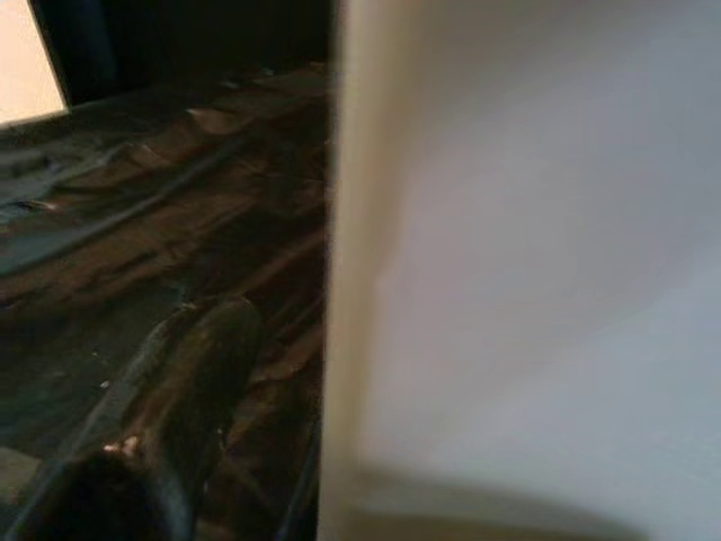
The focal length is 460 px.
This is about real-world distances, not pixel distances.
The segment joining the spot at pixel <188, 372> and the spot at pixel <612, 26> has a length of 3 inches.
The range from the camera to the spot at pixel <237, 335> is 3 inches.
The camera's distance to the spot at pixel <493, 34> comes out to 3 inches.
